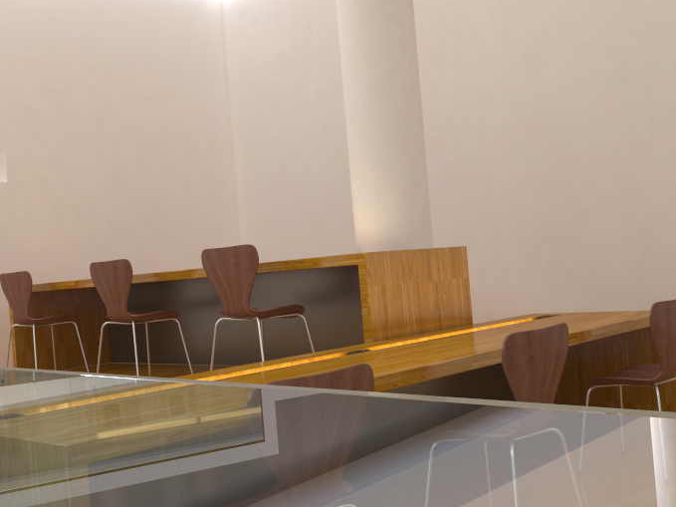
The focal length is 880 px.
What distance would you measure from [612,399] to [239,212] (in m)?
4.50

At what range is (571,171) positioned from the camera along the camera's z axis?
586cm

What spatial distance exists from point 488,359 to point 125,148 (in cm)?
496

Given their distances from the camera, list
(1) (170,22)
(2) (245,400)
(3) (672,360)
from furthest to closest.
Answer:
(1) (170,22) > (3) (672,360) > (2) (245,400)

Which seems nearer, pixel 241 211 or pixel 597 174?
pixel 597 174

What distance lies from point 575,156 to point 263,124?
3.03 metres

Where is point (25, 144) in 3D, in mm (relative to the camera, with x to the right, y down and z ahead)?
(-2345, -814, 6578)

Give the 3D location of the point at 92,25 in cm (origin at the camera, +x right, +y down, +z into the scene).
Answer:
(-198, -184, 708)

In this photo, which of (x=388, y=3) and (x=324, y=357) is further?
(x=388, y=3)

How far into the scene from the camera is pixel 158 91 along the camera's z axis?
7.53 metres

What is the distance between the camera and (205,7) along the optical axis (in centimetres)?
798

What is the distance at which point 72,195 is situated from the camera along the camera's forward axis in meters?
6.84

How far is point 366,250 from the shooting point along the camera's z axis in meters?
4.78

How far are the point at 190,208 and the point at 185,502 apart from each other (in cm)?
648

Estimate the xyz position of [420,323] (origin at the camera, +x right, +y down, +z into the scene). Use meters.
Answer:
(0.37, 0.32, 4.01)

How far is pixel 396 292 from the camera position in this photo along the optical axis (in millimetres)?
3894

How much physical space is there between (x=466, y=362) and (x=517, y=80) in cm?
366

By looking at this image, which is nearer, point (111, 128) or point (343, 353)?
point (343, 353)

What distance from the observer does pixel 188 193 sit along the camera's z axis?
25.2 feet

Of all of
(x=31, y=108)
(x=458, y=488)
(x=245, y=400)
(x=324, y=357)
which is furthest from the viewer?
(x=31, y=108)

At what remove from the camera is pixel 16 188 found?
6.50m

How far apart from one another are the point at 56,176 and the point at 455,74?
3117 mm

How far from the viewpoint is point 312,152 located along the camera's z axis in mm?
7437
